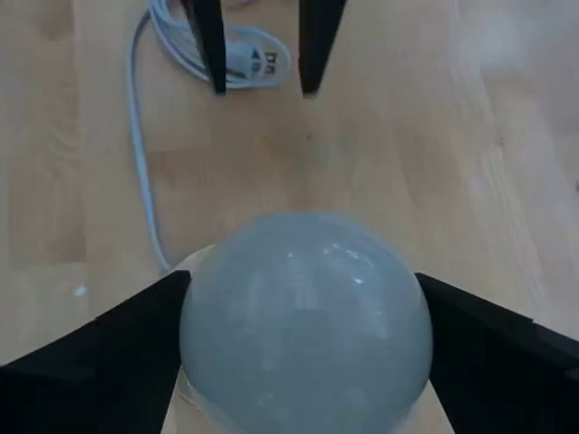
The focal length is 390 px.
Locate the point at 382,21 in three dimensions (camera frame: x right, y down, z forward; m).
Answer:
(0.072, -0.152, 0.310)

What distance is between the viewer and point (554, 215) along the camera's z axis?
0.293 m

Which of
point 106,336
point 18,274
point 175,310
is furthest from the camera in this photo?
point 18,274

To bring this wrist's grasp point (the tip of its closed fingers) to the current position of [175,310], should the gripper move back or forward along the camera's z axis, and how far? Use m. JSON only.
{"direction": "back", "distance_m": 0.022}

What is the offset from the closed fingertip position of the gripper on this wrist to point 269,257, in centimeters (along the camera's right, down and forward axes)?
(-0.5, -1.0, -2.7)

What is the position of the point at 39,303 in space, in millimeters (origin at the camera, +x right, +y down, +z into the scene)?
(-141, 49, 209)

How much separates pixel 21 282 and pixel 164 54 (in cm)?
17.2

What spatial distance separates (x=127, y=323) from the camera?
7.0 centimetres

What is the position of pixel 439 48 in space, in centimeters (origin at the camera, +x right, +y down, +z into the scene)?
(11.6, -13.0, 31.4)

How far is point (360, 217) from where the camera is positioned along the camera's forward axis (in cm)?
26.2

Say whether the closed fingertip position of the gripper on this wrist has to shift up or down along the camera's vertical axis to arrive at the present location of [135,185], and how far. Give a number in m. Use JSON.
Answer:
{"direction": "up", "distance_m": 0.039}

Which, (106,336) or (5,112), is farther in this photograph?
(5,112)

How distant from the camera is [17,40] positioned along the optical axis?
24.4 cm

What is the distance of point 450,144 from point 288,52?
134 mm

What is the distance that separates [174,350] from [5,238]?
0.618 ft

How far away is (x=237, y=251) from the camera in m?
0.087

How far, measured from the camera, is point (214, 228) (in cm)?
24.2

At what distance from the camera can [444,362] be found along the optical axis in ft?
0.292

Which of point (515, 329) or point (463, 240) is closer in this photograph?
point (515, 329)

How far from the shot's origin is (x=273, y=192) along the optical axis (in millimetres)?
257

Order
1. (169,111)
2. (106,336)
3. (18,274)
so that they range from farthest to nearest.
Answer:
(169,111) > (18,274) > (106,336)

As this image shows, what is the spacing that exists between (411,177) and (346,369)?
0.221 m

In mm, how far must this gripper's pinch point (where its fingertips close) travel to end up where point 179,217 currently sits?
149

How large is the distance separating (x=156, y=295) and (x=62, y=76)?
8.97 inches

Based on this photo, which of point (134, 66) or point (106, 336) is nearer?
point (106, 336)

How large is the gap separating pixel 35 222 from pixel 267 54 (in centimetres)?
19.0

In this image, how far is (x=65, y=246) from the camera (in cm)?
22.0
